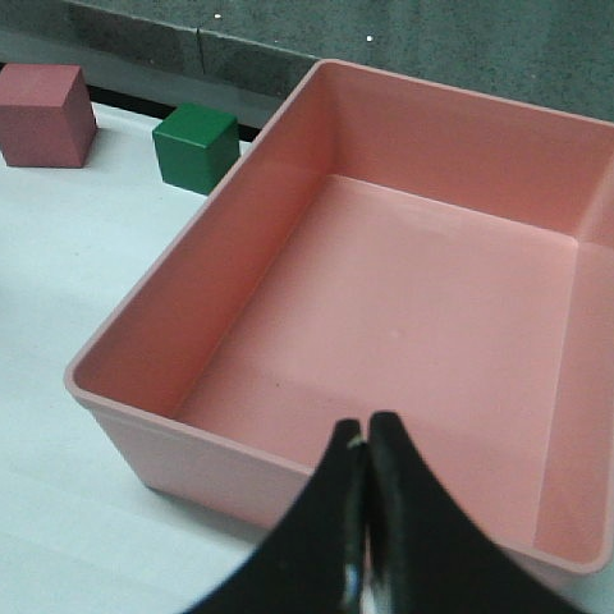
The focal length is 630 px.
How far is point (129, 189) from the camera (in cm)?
51.9
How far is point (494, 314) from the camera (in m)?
0.452
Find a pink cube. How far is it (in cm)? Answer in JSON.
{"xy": [36, 105], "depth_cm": 48.5}
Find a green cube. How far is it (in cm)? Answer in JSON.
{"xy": [197, 137], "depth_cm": 49.1}
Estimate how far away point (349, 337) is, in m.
0.428
